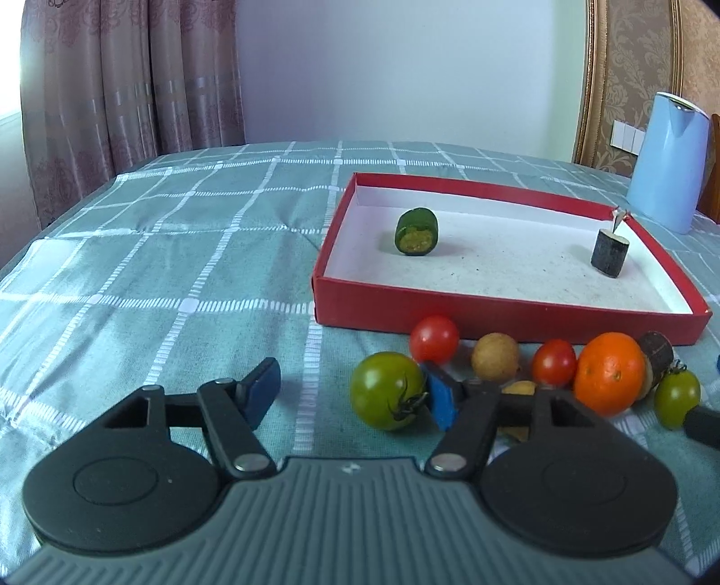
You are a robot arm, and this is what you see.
[INFO] the green tomato @ <386, 382> measured width: 30 millimeters.
[INFO] the green tomato @ <386, 382> or the tray in front: The green tomato.
